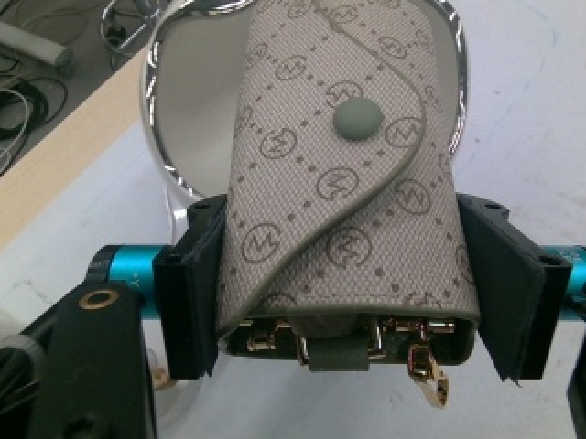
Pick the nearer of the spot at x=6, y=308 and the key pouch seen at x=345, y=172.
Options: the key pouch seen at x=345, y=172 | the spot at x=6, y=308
the key pouch seen at x=345, y=172
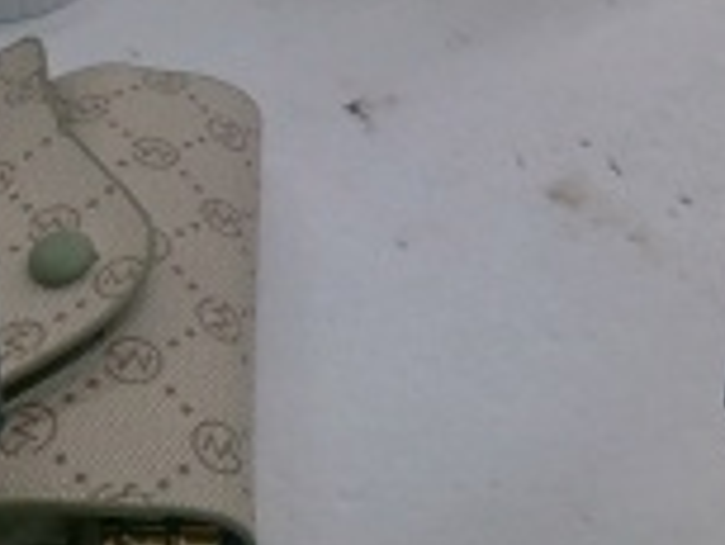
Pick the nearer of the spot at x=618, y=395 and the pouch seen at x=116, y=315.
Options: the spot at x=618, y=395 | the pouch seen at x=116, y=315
the pouch seen at x=116, y=315
